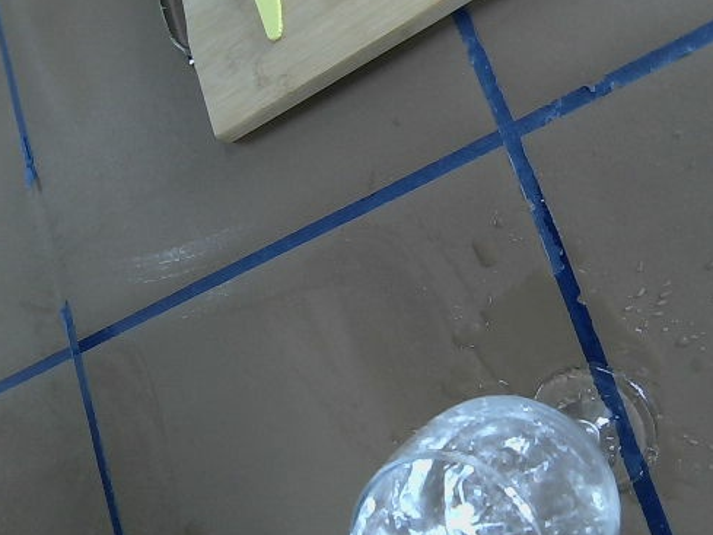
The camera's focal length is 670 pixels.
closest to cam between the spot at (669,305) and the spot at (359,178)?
the spot at (669,305)

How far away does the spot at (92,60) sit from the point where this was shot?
0.569 metres

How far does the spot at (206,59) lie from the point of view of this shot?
0.485 metres

